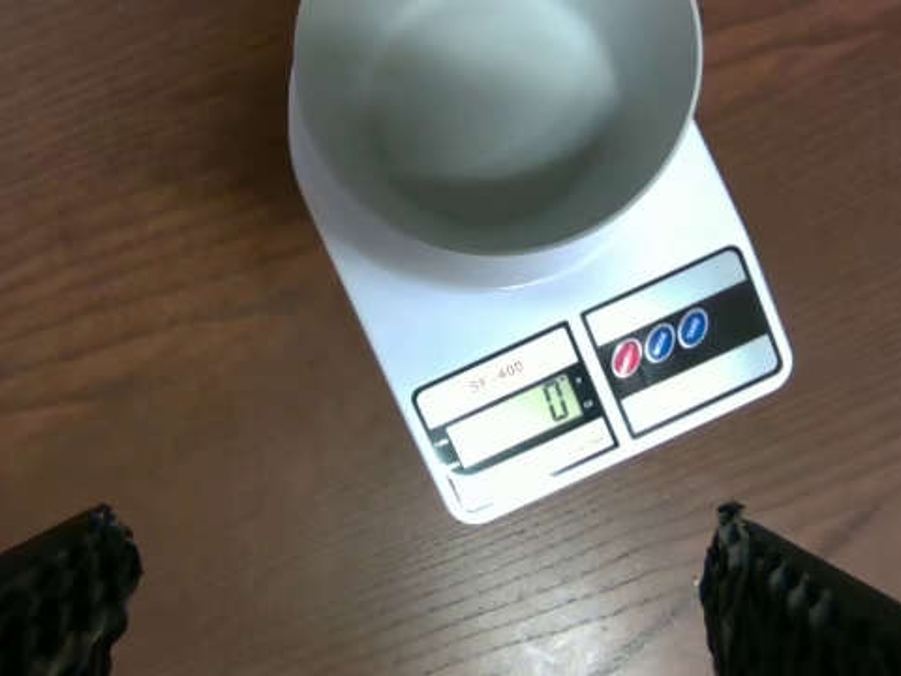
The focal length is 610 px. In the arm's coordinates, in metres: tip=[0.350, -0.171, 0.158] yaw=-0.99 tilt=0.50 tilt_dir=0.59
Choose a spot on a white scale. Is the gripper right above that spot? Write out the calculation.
White scale: pixel (565, 353)
Spot straight below the gripper: (423, 442)
Error right in the picture ≈ 0.055 m
Error up in the picture ≈ 0.035 m
Picture right, in the arm's axes = (cos(yaw), sin(yaw)) = (cos(-0.99), sin(-0.99)) = (0.549, -0.836)
Picture up, in the arm's axes = (-sin(yaw), cos(yaw)) = (0.836, 0.549)
Move = error right × picture right + error up × picture up = 0.055 × (0.549, -0.836) + 0.035 × (0.836, 0.549) = (0.059, -0.027) m
Goal = tip + move = (0.350, -0.171) + (0.059, -0.027) = (0.409, -0.198) m
Length of the move = √(0.059² + (-0.027)²) = 0.065 m
Lined up (within 0.02 m)? 0.065 ≥ 0.02, so no
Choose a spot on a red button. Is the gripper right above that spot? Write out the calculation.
Red button: pixel (629, 353)
Spot straight below the gripper: (423, 442)
Error right in the picture ≈ 0.081 m
Error up in the picture ≈ 0.036 m
Picture right, in the arm's axes = (cos(yaw), sin(yaw)) = (cos(-0.99), sin(-0.99)) = (0.549, -0.836)
Picture up, in the arm's axes = (-sin(yaw), cos(yaw)) = (0.836, 0.549)
Move = error right × picture right + error up × picture up = 0.081 × (0.549, -0.836) + 0.036 × (0.836, 0.549) = (0.075, -0.048) m
Goal = tip + move = (0.350, -0.171) + (0.075, -0.048) = (0.425, -0.219) m
Length of the move = √(0.075² + (-0.048)²) = 0.089 m
Lined up (within 0.02 m)? 0.089 ≥ 0.02, so no
